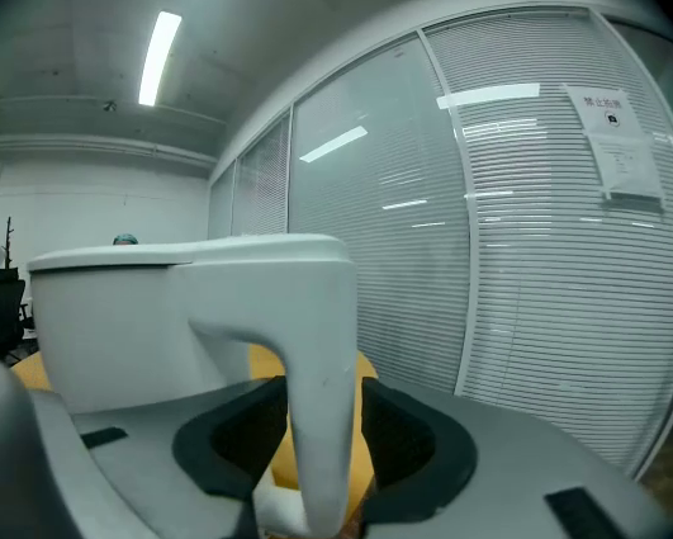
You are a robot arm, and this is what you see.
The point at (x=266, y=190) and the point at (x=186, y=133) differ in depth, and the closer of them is the point at (x=266, y=190).
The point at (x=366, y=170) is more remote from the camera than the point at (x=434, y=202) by 0.201 metres.
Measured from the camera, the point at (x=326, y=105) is 1.124 metres away.
